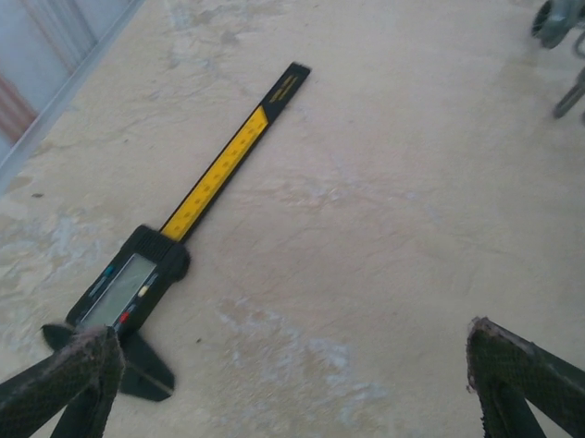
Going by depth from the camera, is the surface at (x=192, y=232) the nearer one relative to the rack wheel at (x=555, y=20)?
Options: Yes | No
Yes
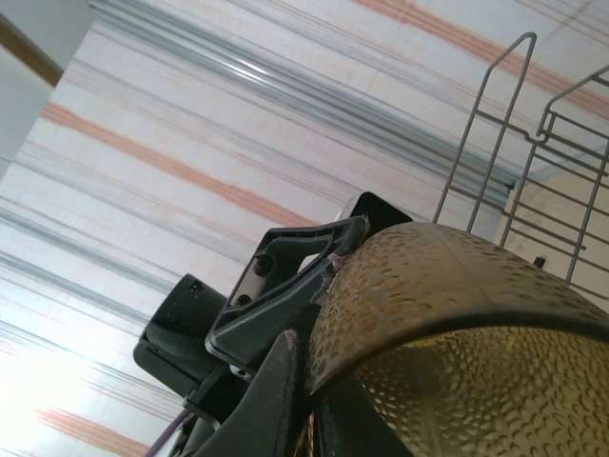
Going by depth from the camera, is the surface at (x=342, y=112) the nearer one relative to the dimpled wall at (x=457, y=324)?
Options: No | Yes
No
